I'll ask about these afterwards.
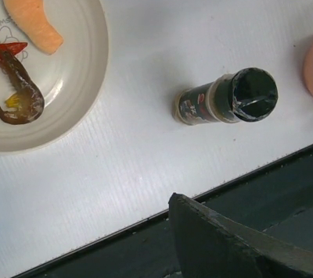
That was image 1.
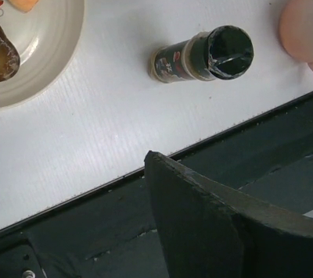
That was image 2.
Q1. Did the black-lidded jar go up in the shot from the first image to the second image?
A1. Yes

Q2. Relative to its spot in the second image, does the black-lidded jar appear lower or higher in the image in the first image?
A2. Lower

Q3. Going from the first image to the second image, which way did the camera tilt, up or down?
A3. Down

